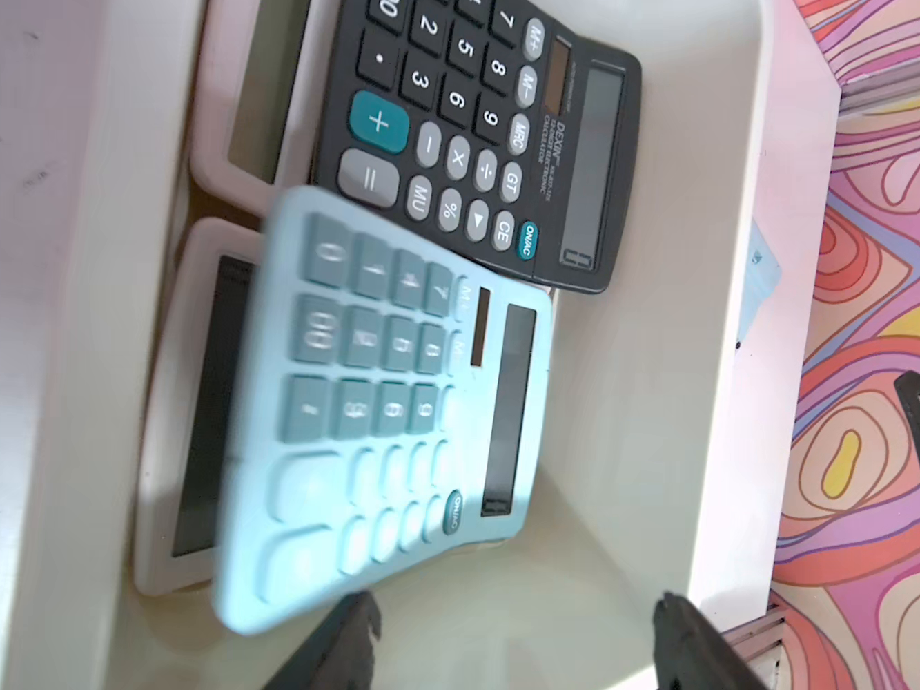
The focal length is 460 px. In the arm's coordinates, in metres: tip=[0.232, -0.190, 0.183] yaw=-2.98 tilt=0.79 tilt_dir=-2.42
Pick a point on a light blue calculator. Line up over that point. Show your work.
Light blue calculator: pixel (385, 414)
Going straight down, the gripper lands at: (372, 517)
Gap right in the image ≈ 0.007 m
Gap up in the image ≈ 0.030 m
Image right, in the arm's axes = (cos(yaw), sin(yaw)) = (cos(-2.98), sin(-2.98)) = (-0.987, -0.161)
Image up, in the arm's axes = (-sin(yaw), cos(yaw)) = (0.161, -0.987)
Move = gap right * image right + gap up * image up = 0.007 * (-0.987, -0.161) + 0.030 * (0.161, -0.987) = (-0.002, -0.031) m
New position = tip + move = (0.232, -0.190) + (-0.002, -0.031) = (0.230, -0.221) m
Length of the move = sqrt((-0.002)^2 + (-0.031)^2) = 0.031 m
Lined up before moving (within 0.02 m)? 0.031 >= 0.02, so no
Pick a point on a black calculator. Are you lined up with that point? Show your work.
Black calculator: pixel (477, 110)
Going straight down, the gripper lands at: (372, 517)
Gap right in the image ≈ 0.067 m
Gap up in the image ≈ 0.144 m
Image right, in the arm's axes = (cos(yaw), sin(yaw)) = (cos(-2.98), sin(-2.98)) = (-0.987, -0.161)
Image up, in the arm's axes = (-sin(yaw), cos(yaw)) = (0.161, -0.987)
Move = gap right * image right + gap up * image up = 0.067 * (-0.987, -0.161) + 0.144 * (0.161, -0.987) = (-0.043, -0.153) m
New position = tip + move = (0.232, -0.190) + (-0.043, -0.153) = (0.189, -0.343) m
Length of the move = sqrt((-0.043)^2 + (-0.153)^2) = 0.159 m
Lined up (within 0.02 m)? 0.159 >= 0.02, so no
